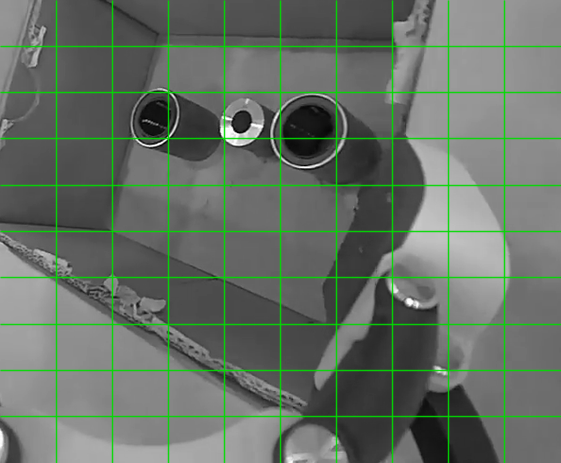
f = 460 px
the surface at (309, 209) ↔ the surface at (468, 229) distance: 281 mm.
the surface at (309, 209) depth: 370 mm.
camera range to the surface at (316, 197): 368 mm.
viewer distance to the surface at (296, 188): 375 mm.
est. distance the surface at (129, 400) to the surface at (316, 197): 202 mm.
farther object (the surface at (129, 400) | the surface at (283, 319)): The surface at (283, 319).
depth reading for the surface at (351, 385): 77 mm.
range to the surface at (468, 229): 90 mm.
